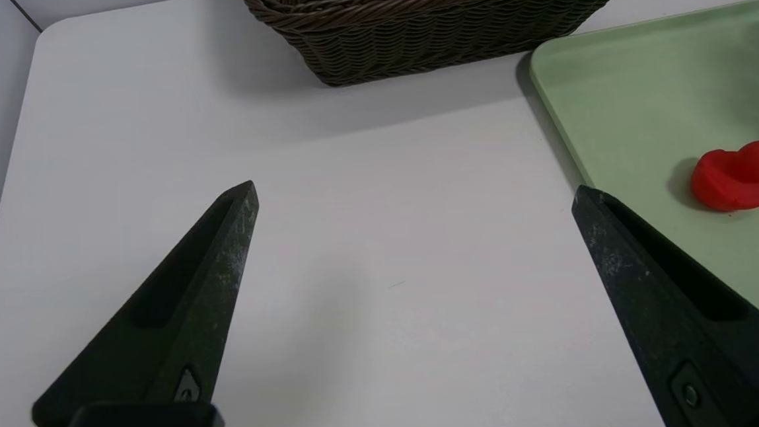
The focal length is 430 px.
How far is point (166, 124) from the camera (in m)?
0.349
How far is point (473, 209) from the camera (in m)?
0.300
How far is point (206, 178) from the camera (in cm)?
32.2
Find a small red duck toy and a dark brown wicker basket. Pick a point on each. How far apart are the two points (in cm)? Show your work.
Small red duck toy: pixel (737, 174), depth ≈ 27.5 cm
Dark brown wicker basket: pixel (423, 22), depth ≈ 29.3 cm
Gap across the image ≈ 23.0 cm
Depth gap = 29.3 - 27.5 = 1.8 cm
Total distance = sqrt(gap across the image^2 + depth gap^2) = sqrt(23.0^2 + 1.8^2) = 23.1 cm
